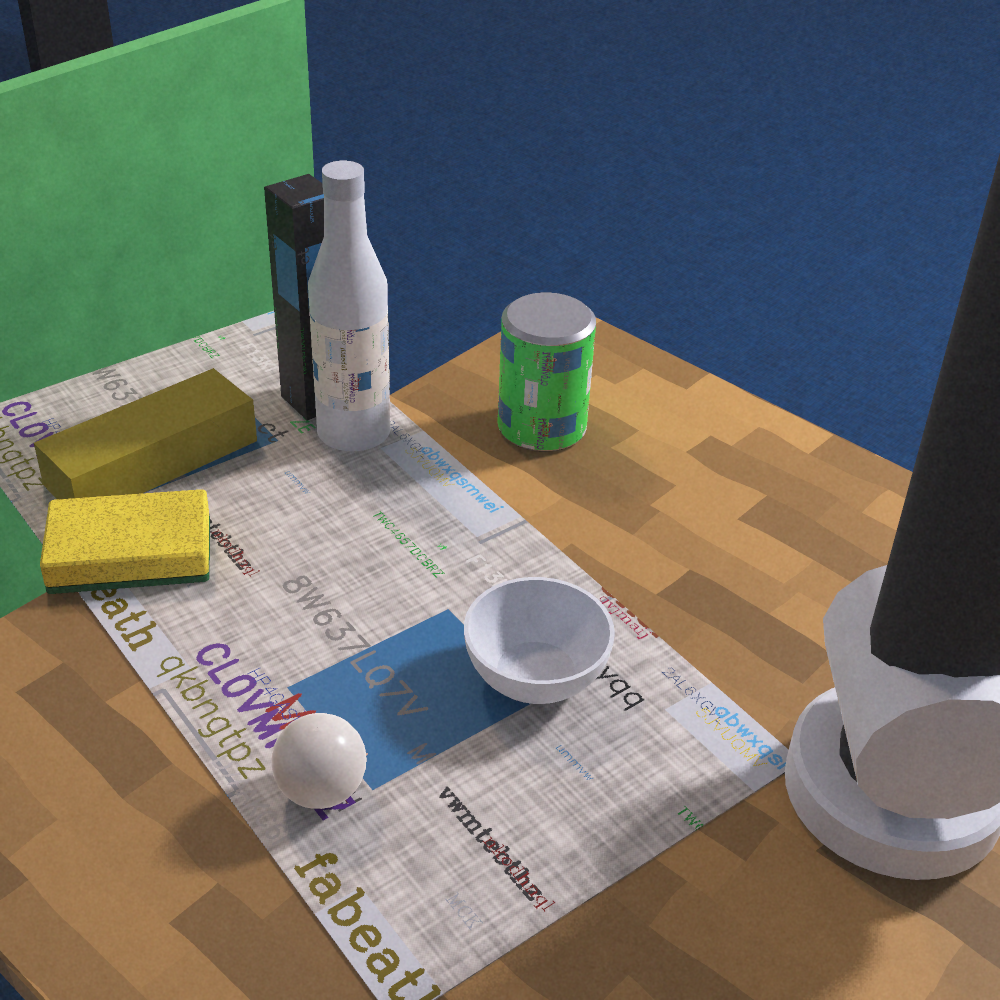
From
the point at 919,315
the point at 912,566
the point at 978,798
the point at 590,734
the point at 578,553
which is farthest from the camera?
the point at 919,315

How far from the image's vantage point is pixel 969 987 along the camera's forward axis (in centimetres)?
76.6

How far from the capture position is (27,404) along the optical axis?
1152 mm

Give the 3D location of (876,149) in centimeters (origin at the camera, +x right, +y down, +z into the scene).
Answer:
(81.2, -75.6, 299.4)

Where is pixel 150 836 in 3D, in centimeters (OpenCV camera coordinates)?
(-20.8, 20.0, 82.5)

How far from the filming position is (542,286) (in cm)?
250.7

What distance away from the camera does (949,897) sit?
81.1 cm

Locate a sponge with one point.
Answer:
(126, 541)

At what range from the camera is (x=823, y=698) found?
2.885 feet

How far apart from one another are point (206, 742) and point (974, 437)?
0.502 m

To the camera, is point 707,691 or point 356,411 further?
point 356,411

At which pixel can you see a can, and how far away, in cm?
(545, 371), 107.2 cm

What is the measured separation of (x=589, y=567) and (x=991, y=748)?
13.56 inches

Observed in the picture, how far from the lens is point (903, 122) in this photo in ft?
10.192

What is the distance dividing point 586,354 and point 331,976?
51.8cm

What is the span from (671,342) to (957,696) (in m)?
1.687

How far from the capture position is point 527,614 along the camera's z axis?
95.2 cm

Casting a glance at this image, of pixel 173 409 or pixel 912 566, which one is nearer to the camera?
pixel 912 566

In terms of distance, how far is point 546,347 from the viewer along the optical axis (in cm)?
105.9
